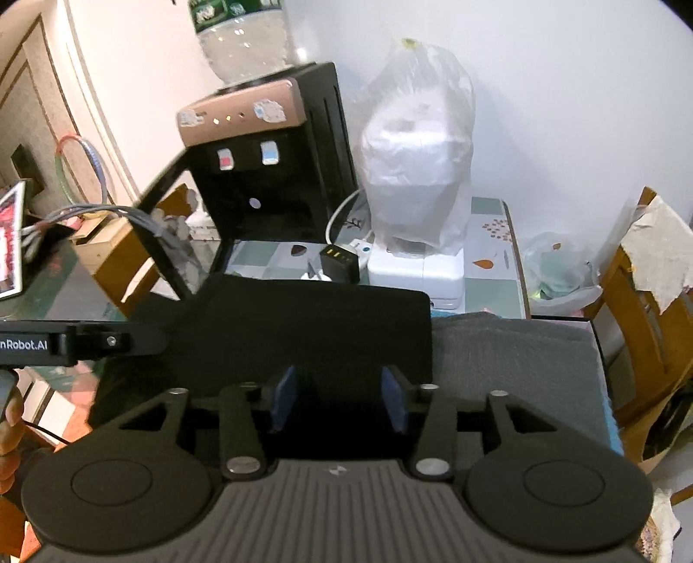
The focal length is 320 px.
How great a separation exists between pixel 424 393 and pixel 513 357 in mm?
151

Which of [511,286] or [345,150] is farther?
[345,150]

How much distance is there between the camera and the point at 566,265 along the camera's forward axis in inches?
28.34

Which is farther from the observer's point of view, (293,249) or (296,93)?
(293,249)

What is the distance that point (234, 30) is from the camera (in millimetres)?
432

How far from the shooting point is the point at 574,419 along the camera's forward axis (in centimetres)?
15.9

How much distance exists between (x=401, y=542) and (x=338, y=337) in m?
0.176

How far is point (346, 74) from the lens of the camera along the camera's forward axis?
615mm

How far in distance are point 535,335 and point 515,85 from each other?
2.039 feet

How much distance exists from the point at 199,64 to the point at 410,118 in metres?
0.682

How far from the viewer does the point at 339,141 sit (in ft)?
2.218

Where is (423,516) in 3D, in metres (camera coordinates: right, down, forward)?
(0.014, 0.036, 0.042)

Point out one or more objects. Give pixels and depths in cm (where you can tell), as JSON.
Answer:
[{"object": "plastic-wrapped white appliance", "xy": [415, 164], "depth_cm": 35.9}, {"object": "wooden chair", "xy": [640, 295]}, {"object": "grey folded garment", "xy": [511, 368], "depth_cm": 19.7}]

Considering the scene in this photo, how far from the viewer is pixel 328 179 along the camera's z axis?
2.113ft

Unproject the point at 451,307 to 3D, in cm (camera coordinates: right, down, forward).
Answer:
(18.8, 1.8, 50.4)

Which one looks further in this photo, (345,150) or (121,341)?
(345,150)

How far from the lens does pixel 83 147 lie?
6.708ft

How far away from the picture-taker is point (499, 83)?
1.711 ft
